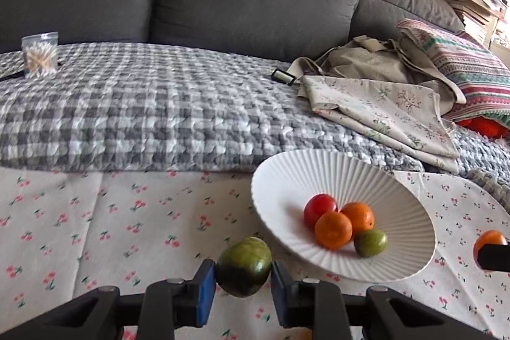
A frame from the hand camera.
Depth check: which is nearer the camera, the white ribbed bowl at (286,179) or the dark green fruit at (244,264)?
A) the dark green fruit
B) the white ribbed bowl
A) the dark green fruit
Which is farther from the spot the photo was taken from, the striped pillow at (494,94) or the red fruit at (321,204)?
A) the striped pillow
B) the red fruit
A) the striped pillow
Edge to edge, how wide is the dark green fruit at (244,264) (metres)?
0.030 metres
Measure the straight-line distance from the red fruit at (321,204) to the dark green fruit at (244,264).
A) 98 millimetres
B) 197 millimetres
B) 197 millimetres
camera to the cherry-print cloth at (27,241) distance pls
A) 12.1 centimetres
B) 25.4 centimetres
B) 25.4 centimetres
